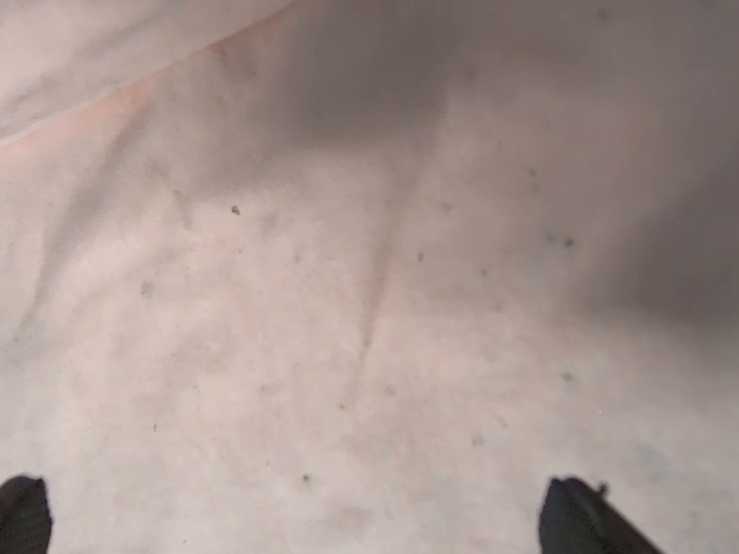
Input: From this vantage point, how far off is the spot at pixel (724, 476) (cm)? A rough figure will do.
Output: 13cm.
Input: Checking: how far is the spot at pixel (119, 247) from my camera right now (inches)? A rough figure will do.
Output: 6in.
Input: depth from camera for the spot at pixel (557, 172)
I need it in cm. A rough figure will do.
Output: 12cm.
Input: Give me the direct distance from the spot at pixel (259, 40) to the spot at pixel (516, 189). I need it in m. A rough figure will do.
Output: 0.07m.
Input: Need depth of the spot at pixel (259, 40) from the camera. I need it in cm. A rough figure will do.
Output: 13cm.
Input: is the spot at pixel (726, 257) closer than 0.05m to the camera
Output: No.
